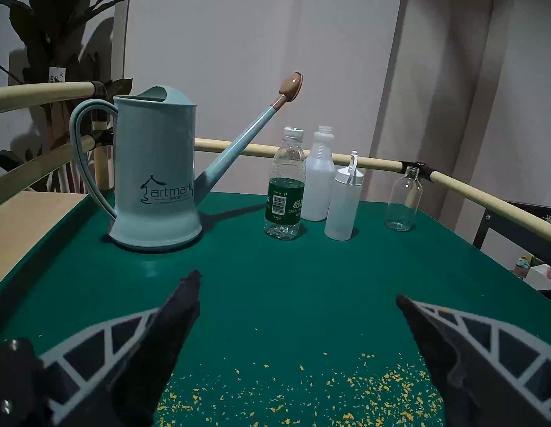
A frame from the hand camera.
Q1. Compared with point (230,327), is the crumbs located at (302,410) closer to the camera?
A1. Yes.

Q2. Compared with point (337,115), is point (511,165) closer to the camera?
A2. No.

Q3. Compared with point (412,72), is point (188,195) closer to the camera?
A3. Yes.

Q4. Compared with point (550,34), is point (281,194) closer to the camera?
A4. Yes.

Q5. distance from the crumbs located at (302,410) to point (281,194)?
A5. Around 32.3 centimeters, point to point.

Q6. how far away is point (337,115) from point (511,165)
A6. Somewhere around 136.2 centimeters.

